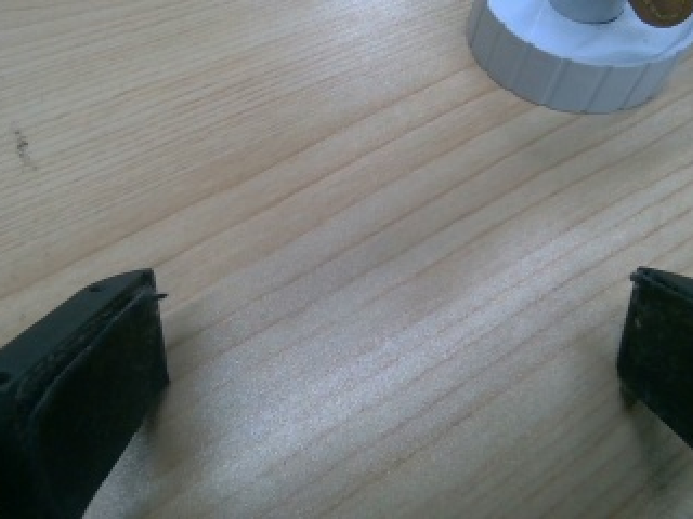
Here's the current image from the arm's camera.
**Please determine whether the spot at pixel (564, 35) is closer to the camera than the spot at pixel (297, 455).**
no

**What is the distance between the camera and the wooden counter at (315, 247)? Tell me briefly.**
Roughly 108 mm from the viewpoint.

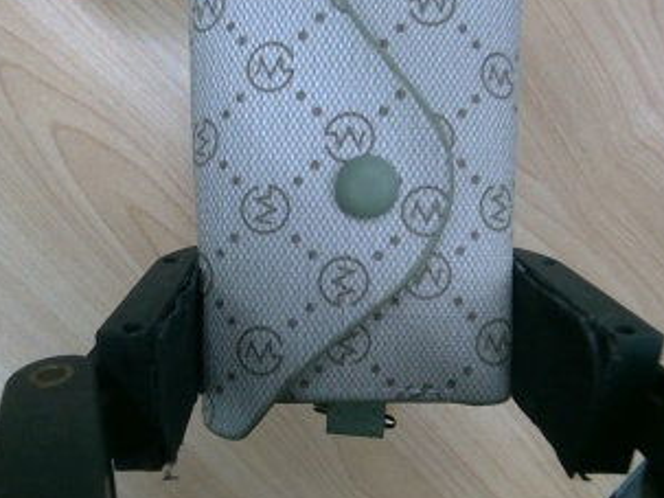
**Please determine whether the spot at pixel (20, 152) is closer to the camera than the spot at pixel (347, 75).**
no

**What is the distance between the camera and the spot at pixel (200, 389)? Tell me briefly.**
Roughly 87 mm from the viewpoint.

